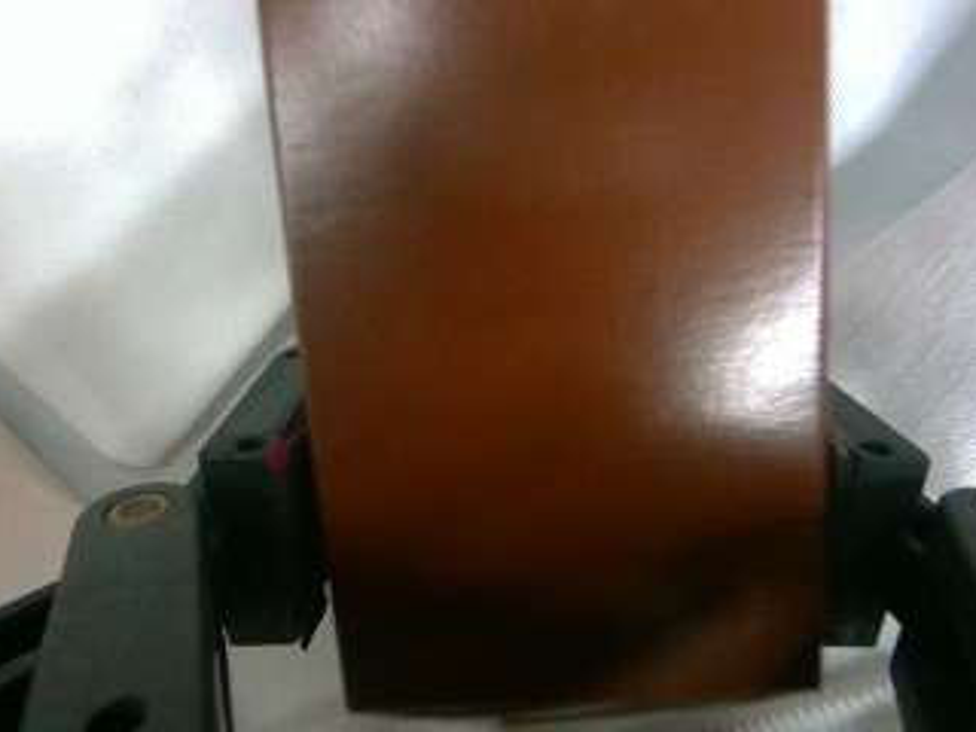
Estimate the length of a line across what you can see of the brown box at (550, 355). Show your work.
Real size ≈ 5.2 cm
Edge pixels: (306, 355), (825, 355)
Apparent size = 825 - 306 = 519 px
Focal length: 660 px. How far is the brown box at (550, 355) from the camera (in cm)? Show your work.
Distance = focal length × real size / apparent size = 660 × 5.2 / 519 = 6.6 cm
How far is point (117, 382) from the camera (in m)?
0.14
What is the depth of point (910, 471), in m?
0.07
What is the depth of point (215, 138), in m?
0.13
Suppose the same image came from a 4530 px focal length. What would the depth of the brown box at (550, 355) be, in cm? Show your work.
Distance = focal length × real size / apparent size = 4530 × 5.2 / 519 = 45.4 cm
